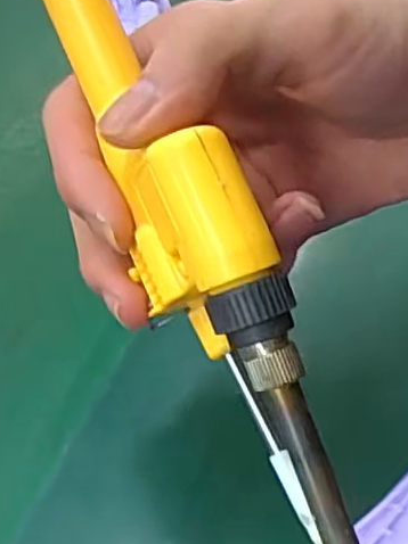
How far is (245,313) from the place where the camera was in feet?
0.542

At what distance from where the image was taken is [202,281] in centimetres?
16.8

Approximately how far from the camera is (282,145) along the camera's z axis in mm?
233

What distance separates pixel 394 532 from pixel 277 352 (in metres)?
0.103

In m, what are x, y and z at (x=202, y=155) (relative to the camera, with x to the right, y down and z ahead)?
(0.000, -0.025, 0.168)

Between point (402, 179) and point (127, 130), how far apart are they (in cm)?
10.1

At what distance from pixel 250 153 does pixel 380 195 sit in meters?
0.043

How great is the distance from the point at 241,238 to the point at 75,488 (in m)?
0.137

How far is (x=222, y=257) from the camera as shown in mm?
165

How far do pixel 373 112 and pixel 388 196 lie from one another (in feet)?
0.147

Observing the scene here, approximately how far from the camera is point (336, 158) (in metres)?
0.231

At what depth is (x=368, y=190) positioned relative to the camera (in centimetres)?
23.8

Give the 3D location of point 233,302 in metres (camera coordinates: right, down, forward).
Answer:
(0.006, 0.007, 0.165)

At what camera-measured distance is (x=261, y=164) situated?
0.235 m

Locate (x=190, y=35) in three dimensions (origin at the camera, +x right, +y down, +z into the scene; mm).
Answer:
(-3, -52, 171)

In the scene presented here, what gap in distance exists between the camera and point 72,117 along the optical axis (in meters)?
0.201

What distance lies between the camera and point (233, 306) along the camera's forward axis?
0.543ft

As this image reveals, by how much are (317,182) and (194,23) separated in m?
0.079
